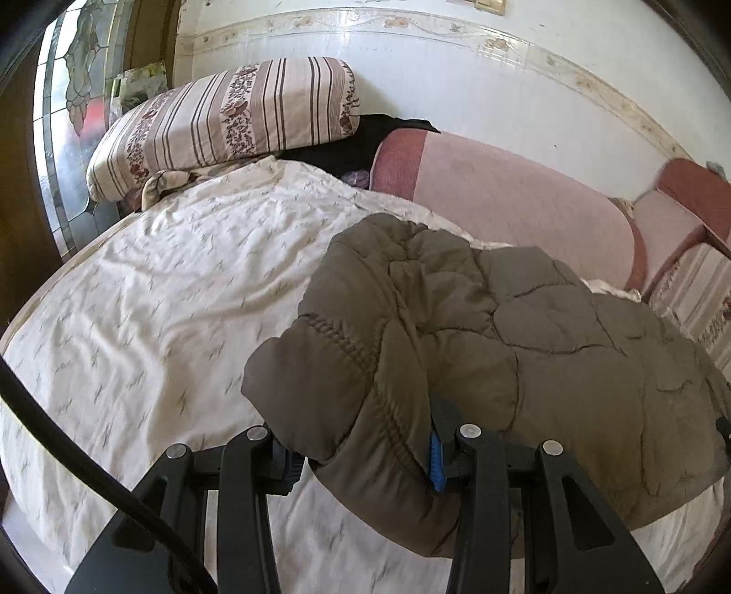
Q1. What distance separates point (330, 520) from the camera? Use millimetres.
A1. 159 mm

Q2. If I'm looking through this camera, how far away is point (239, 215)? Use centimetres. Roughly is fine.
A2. 48 cm

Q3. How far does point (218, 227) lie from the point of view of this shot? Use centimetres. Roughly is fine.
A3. 45 cm

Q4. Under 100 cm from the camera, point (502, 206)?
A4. Yes

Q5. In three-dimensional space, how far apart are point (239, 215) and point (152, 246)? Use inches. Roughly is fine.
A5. 7 in

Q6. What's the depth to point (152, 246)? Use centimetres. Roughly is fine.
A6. 39 cm

